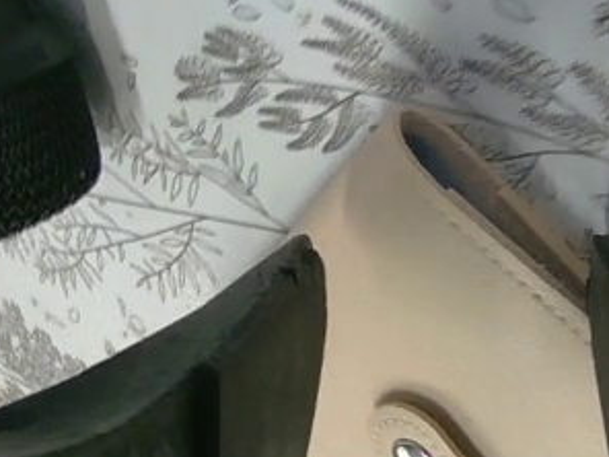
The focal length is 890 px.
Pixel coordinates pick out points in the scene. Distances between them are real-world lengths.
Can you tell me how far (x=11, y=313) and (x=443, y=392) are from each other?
0.185m

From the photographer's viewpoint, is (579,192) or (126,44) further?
(126,44)

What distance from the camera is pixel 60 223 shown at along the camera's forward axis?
0.852 feet

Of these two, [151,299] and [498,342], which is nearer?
[498,342]

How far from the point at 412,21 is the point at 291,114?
39 mm

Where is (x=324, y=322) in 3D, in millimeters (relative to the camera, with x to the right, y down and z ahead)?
(4, 15, 151)

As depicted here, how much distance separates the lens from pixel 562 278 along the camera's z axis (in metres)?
0.149

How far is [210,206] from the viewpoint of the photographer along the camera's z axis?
0.213m

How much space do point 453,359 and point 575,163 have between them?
0.045 m

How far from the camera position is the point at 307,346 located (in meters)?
0.135

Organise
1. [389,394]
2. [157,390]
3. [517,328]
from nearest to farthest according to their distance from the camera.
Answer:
[157,390] → [517,328] → [389,394]

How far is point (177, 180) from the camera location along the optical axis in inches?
8.46

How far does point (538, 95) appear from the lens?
0.141 m

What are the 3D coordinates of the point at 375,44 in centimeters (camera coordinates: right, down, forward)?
(1.3, -3.3, 15.6)

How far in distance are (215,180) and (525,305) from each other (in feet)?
0.274

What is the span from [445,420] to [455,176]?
0.166 feet

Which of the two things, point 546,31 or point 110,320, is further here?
point 110,320

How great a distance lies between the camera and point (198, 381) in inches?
3.50

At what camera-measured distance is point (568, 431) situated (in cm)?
15.9

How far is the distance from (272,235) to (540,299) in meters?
0.074

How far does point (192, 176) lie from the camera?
0.690ft

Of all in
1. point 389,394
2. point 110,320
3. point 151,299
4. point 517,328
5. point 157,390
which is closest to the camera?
point 157,390

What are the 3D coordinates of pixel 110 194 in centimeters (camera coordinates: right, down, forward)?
(-4.8, -0.9, 23.6)
